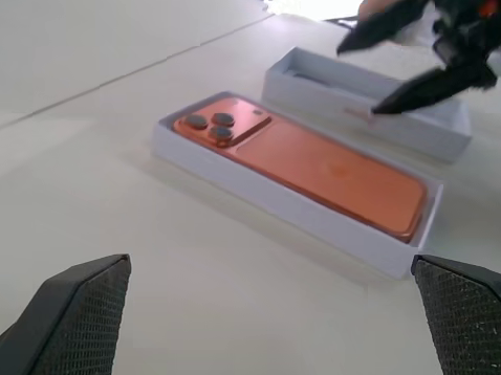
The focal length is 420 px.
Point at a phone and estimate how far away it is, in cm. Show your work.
Location: (353, 183)
Opposite edges: (197, 111), (421, 215)
Span in pixels = √((421 - 197)² + (215 - 111)²) = 247 px
Actual span ≈ 15.6 cm
Depth = focal length × actual span / span in pixels = 420 × 15.6 / 247 = 26.5 cm
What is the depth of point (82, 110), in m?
0.299
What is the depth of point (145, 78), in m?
0.363
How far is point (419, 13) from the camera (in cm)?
28.1
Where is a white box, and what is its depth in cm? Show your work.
Location: (307, 83)
Opposite edges: (268, 71), (470, 136)
Span in pixels = √((470 - 268)² + (136 - 71)²) = 212 px
Actual span ≈ 17.7 cm
Depth = focal length × actual span / span in pixels = 420 × 17.7 / 212 = 35.1 cm
